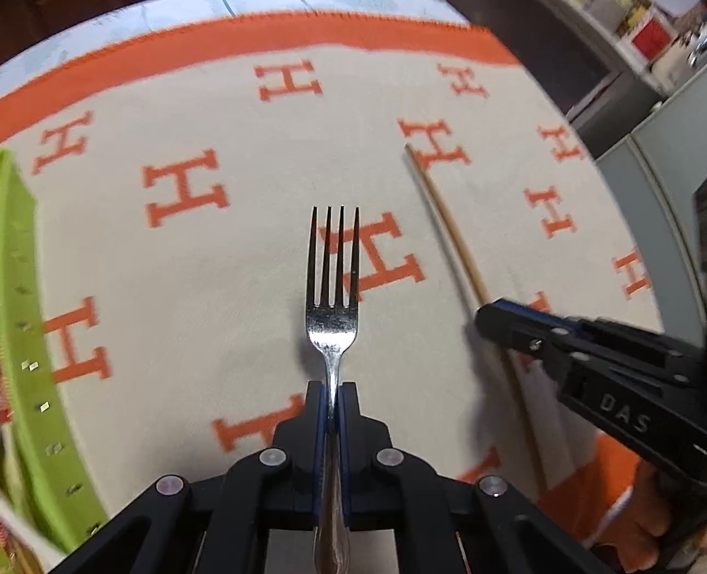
Along the camera's viewing axis, pixel (518, 442) is 17.2 centimetres out.
In this image, the depth of pixel (426, 436) is roughly 16.0 centimetres.
In camera coordinates, pixel (82, 251) has a depth of 14.1 centimetres.
